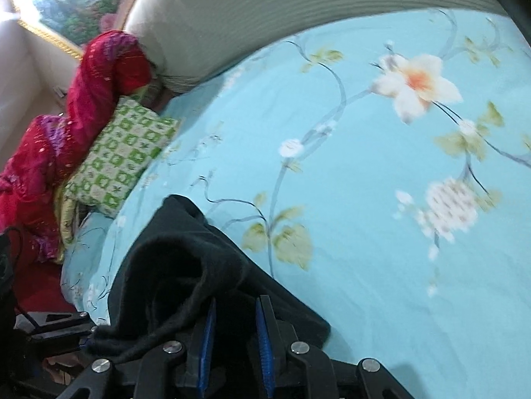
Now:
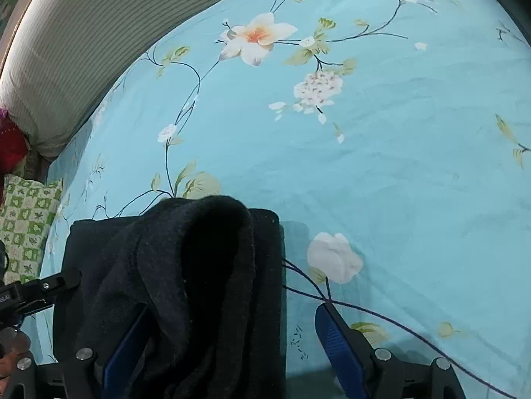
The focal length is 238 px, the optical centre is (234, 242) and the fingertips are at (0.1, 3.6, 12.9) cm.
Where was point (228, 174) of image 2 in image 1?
[323, 248]
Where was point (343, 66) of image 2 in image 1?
[487, 195]
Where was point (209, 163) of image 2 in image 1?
[313, 221]
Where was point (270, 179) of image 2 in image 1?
[353, 284]
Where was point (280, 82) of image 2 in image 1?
[420, 165]
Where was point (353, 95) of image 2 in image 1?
[473, 247]
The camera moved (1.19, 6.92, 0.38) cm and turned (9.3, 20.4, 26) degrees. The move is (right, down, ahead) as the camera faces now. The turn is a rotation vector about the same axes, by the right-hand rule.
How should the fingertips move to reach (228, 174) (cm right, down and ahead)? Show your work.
In image 1: (323, 248)
Lens distortion: small
Corrected for the turn = (323, 248) rotated by (-9.3, -20.4, -26) degrees = (240, 265)
Parallax in y = 265 − 174 = 91 px
Pixels from centre = 265 − 242 = 23 px
Depth = (focal length × move down − pixels from centre × move ahead) ÷ parallax = (238 × 6.92 − 23 × 0.38) ÷ 91 = (1646.96 − 8.74) ÷ 91 = 1638.22 ÷ 91 = 18.0 cm
Right of the camera ≈ -0.4 cm
Down from the camera ≈ -5.3 cm
Offset = (right, down, depth) − fingertips = (-0.4, -5.3, 18.0) − (0.1, 3.6, 12.9) = (-0.5, -8.9, 5.1) cm
Would closing now pinch that exact spot? no
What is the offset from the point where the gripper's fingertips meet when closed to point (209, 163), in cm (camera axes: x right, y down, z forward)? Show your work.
In image 1: (313, 221)
Lens distortion: small
Corrected for the turn = (313, 221) rotated by (-9.3, -20.4, -26) degrees = (220, 247)
Parallax in y = 247 − 163 = 84 px
Pixels from centre = 247 − 242 = 5 px
Depth = (focal length × move down − pixels from centre × move ahead) ÷ parallax = (238 × 6.92 − 5 × 0.38) ÷ 84 = (1646.96 − 1.9) ÷ 84 = 1645.06 ÷ 84 = 19.6 cm
Right of the camera ≈ -2.2 cm
Down from the camera ≈ -6.8 cm
Offset = (right, down, depth) − fingertips = (-2.2, -6.8, 19.6) − (0.1, 3.6, 12.9) = (-2.3, -10.4, 6.7) cm
Would closing now pinch that exact spot? no
